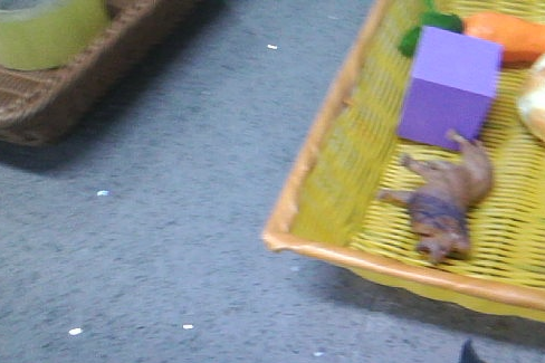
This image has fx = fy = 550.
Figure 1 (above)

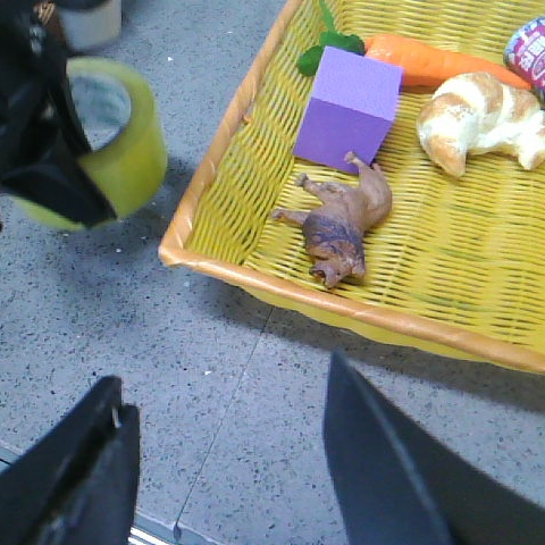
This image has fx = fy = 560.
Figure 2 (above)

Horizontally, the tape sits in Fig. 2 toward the left.
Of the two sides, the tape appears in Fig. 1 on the left.
